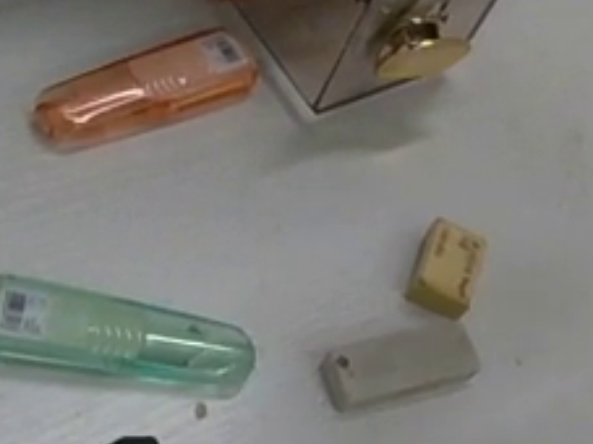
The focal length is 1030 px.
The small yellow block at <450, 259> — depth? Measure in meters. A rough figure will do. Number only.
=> 0.38
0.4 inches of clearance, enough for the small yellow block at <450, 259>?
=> Nope
